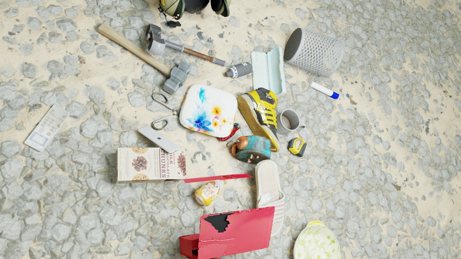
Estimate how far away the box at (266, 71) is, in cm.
126.1
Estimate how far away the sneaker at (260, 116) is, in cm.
118.8
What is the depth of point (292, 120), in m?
1.198
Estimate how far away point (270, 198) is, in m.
1.062
